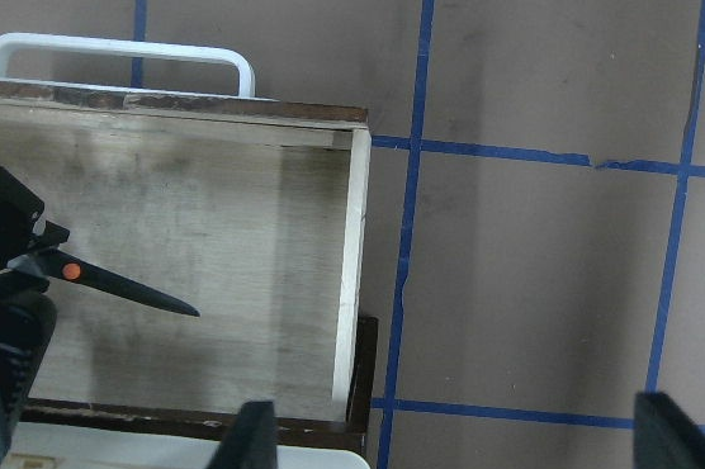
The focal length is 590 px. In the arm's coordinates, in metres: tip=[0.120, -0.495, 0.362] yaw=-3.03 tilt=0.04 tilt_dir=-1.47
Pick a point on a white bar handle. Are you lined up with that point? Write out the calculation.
White bar handle: at (12, 41)
Where the gripper would land: (422, 234)
Error right in the picture ~ -0.260 m
Error up in the picture ~ 0.146 m
Picture right, in the arm's axes = (cos(yaw), sin(yaw)) = (cos(-3.03), sin(-3.03)) = (-0.994, -0.111)
Picture up, in the arm's axes = (-sin(yaw), cos(yaw)) = (0.111, -0.994)
Move = error right * picture right + error up * picture up = -0.260 * (-0.994, -0.111) + 0.146 * (0.111, -0.994) = (0.275, -0.116) m
Target = tip + move = (0.120, -0.495) + (0.275, -0.116) = (0.395, -0.611) m
Distance to move = sqrt(0.275**2 + (-0.116)**2) = 0.298 m
Lined up (within 0.02 m)? 0.298 >= 0.02, so no
